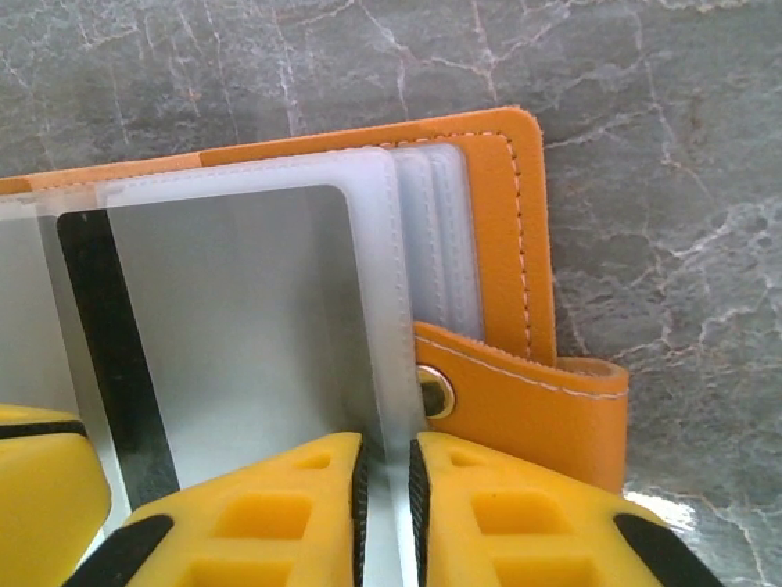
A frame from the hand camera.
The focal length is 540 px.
In the approach direction, what's the distance between the fingertips and the credit cards at (233, 311) in inches? -> 0.4 inches
Left/right offset of the credit cards at (233, 311) with respect to the end effector in inches? -> left: 1.1 inches
